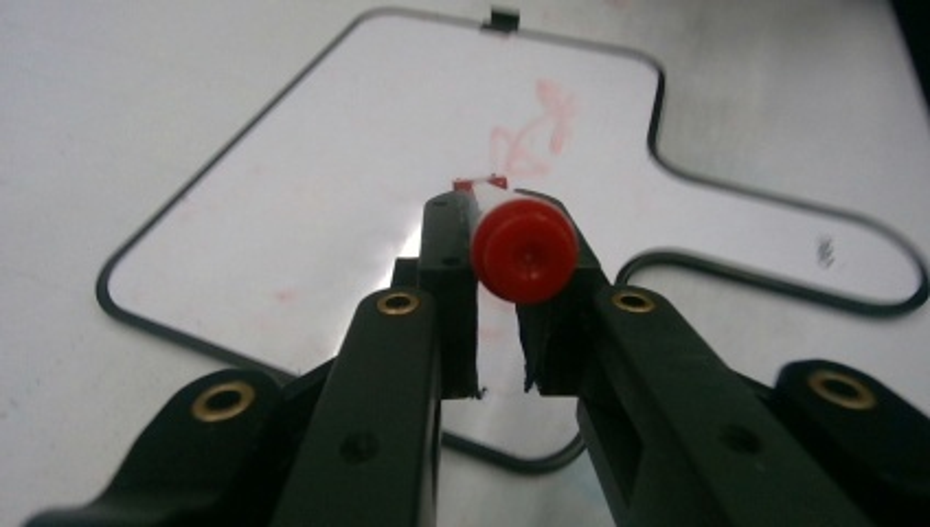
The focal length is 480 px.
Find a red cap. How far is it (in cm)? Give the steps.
Pixel: (525, 242)
Edges: (472, 250), (577, 250)
Span in the image = 577 − 472 = 105 px
True span ≈ 1.7 cm
Depth = focal length × true span / span in the image = 480 × 1.7 / 105 = 7.8 cm
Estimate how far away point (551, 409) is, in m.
0.126
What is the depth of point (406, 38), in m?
0.243
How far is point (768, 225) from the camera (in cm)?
16.5
